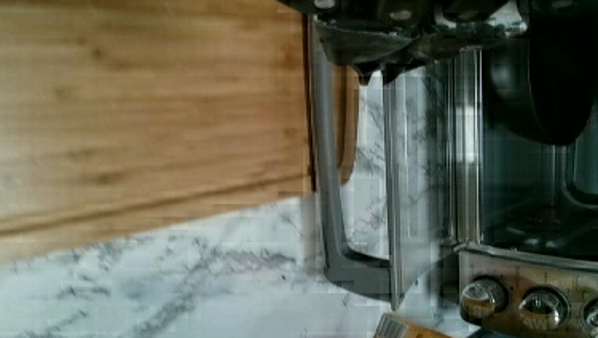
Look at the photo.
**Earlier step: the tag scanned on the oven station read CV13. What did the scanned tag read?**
CV13

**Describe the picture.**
A small oven with round knobs sits on a counter beside a wooden board, with dark gripper parts at the top edge.

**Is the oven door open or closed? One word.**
Open

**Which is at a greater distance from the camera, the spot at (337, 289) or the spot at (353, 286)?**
the spot at (337, 289)

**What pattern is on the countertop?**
Grey marble-like veins

